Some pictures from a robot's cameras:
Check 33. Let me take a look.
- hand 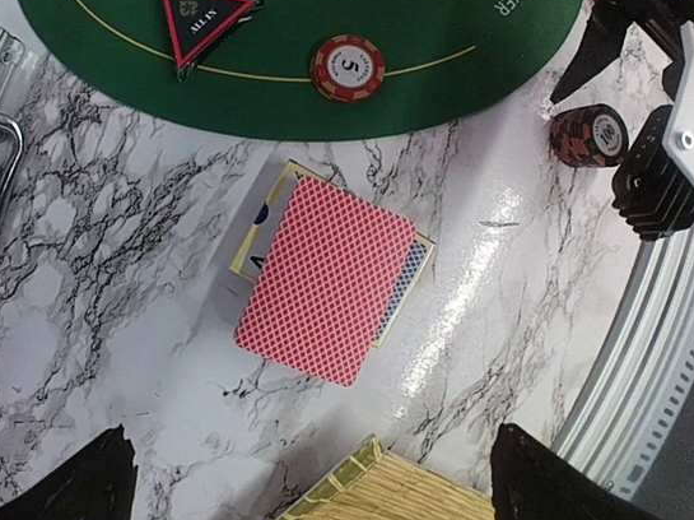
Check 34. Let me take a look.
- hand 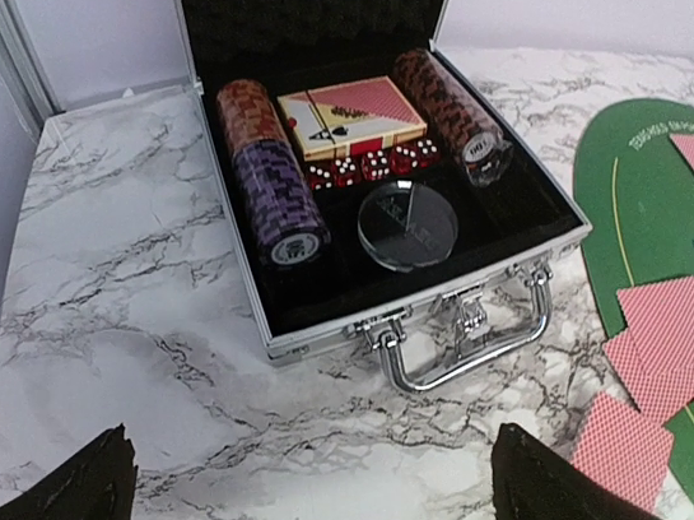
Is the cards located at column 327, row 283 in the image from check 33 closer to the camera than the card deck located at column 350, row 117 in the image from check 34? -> Yes.
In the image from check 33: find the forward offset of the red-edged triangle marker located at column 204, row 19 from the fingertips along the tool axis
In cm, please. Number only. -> 19
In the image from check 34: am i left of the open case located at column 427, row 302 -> Yes.
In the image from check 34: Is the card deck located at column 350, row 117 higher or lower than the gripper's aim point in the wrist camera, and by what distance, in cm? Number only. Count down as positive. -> -4
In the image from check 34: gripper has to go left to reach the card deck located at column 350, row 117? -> No.
